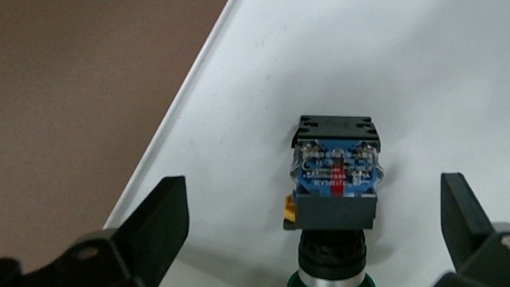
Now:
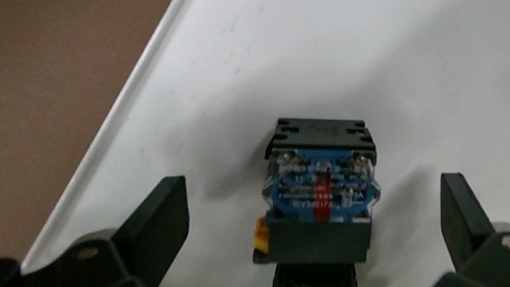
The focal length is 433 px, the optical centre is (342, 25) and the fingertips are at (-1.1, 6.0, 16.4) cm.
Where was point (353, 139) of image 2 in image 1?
[361, 131]
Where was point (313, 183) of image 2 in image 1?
[330, 166]
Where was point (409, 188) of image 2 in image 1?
[407, 167]
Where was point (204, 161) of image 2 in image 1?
[241, 150]
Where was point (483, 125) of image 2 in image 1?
[470, 118]
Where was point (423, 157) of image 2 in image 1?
[419, 143]
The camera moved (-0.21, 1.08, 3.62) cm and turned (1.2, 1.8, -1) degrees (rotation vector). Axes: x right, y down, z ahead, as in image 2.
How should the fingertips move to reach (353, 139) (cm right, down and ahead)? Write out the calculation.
Match in image 1: (361, 131)
Lens distortion: small
With the camera's turn undone = (361, 131) rotated by (-1.2, -1.8, 1) degrees = (346, 141)
Shift in x = 346 - 353 = -7 px, too small to triangulate
Depth ≈ 14.6 cm
Right of the camera = (x - centre x) × depth / focal length = (353 - 342) × 14.6 / 433 = 0.4 cm
Down from the camera = (y - centre y) × depth / focal length = (139 - 25) × 14.6 / 433 = 3.8 cm
Offset = (right, down, depth) - fingertips = (0.4, 3.8, 14.6) - (-1.1, 6.0, 16.4) = (1.5, -2.2, -1.8) cm
Is that point where the fingertips would close? no
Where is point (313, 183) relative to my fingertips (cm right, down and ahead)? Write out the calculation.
Match in image 1: (330, 166)
Lens distortion: small
With the camera's turn undone = (330, 166) rotated by (-1.2, -1.8, 1) degrees = (314, 176)
Shift in y = 176 - 183 = -7 px, too small to triangulate
Depth ≈ 13.6 cm
Right of the camera = (x - centre x) × depth / focal length = (313 - 342) × 13.6 / 433 = -0.9 cm
Down from the camera = (y - centre y) × depth / focal length = (183 - 25) × 13.6 / 433 = 5.0 cm
Offset = (right, down, depth) - fingertips = (-0.9, 5.0, 13.6) - (-1.1, 6.0, 16.4) = (0.2, -1.0, -2.8) cm
Is that point where the fingertips would close? maybe
